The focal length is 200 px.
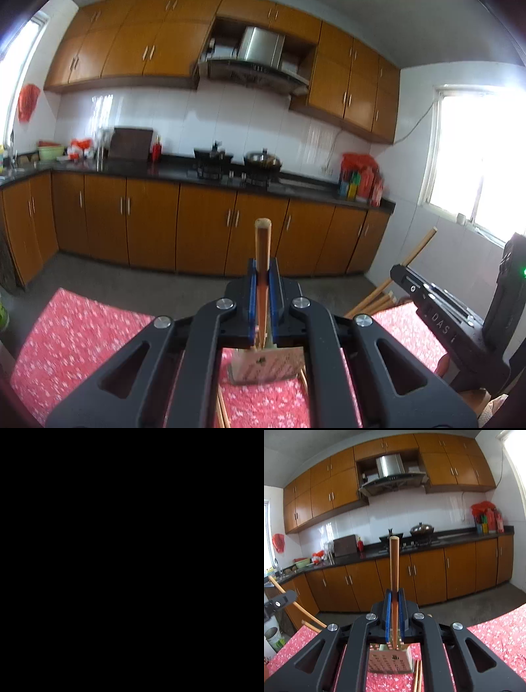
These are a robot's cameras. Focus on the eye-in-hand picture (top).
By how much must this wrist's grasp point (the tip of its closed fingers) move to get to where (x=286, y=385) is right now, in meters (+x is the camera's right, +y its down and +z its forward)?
(0.046, 0.290, 0.149)

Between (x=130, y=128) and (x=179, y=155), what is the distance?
54.8 cm

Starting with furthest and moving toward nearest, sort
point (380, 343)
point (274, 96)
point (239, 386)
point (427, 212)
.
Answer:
point (274, 96) → point (427, 212) → point (239, 386) → point (380, 343)

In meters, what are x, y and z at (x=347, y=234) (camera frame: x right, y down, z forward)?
(0.767, 0.174, 1.698)

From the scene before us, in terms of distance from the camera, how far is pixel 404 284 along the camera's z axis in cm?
15.7

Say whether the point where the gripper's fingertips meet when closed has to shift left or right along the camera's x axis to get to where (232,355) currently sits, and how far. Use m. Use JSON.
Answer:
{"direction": "left", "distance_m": 0.048}

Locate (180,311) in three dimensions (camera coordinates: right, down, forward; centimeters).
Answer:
(-51.9, 61.1, 110.3)

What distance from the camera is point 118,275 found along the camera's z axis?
1196 millimetres

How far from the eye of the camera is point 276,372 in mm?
269

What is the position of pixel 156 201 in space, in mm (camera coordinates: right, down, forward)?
(-694, -86, 1201)

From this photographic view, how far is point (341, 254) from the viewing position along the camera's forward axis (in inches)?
69.41

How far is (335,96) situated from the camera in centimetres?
146.5

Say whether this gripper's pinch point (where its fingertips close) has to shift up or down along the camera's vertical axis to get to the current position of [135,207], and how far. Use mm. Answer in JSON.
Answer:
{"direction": "up", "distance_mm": 83}

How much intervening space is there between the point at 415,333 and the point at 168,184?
145.6 cm

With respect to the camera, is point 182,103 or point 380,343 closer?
point 380,343

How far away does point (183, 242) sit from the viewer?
134.8cm

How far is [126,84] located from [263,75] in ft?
3.941

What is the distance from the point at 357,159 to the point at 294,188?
0.891 m

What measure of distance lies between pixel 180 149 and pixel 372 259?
2223mm

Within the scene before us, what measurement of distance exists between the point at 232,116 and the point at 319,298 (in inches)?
69.08

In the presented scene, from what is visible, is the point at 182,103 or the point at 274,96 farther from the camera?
the point at 274,96

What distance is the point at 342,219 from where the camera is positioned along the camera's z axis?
1625 mm

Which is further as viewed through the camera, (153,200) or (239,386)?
(153,200)

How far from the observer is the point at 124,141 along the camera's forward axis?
4.625 ft

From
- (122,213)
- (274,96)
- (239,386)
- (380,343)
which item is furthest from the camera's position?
(274,96)

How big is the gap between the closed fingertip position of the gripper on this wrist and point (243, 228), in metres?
1.305

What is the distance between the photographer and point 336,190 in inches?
83.48
